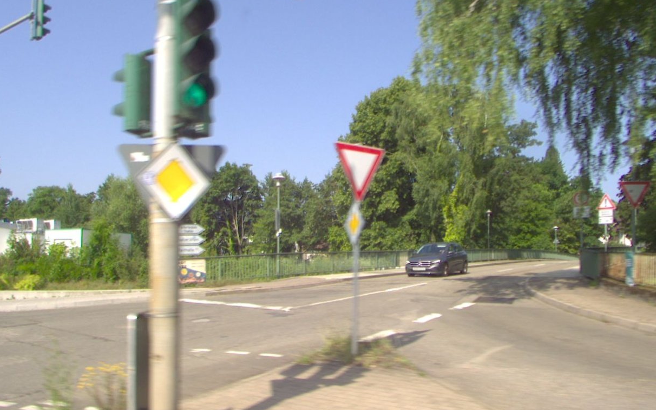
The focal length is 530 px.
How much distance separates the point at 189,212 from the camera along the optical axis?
3.93m

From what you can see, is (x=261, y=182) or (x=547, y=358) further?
(x=261, y=182)

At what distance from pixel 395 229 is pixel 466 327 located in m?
37.2

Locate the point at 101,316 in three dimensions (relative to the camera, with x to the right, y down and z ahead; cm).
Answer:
(-536, 253, 1211)

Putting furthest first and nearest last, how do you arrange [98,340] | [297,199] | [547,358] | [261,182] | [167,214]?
[261,182], [297,199], [98,340], [547,358], [167,214]

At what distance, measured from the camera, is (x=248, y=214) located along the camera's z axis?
66.2 m

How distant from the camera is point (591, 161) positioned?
1638 centimetres

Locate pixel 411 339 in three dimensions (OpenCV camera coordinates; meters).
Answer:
(1.40, 2.18, 8.88)

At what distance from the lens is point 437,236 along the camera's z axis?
160 ft

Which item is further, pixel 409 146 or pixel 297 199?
pixel 297 199

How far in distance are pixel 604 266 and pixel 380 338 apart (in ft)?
36.1

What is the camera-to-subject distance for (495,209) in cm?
5251

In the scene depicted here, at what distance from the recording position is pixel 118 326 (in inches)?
415

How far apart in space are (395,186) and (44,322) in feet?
126

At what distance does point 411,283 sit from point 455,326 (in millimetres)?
10532

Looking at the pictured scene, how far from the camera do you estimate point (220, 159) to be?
4087 mm

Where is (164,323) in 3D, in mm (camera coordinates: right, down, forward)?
(-3510, 2438, 11046)

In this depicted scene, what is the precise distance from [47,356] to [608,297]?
13734 millimetres

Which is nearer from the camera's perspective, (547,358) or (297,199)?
(547,358)

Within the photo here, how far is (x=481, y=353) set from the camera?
7.71m

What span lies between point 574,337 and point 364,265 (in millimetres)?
17905

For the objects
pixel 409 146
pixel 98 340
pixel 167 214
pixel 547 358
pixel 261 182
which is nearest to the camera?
pixel 167 214

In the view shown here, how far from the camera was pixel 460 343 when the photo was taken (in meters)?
8.54
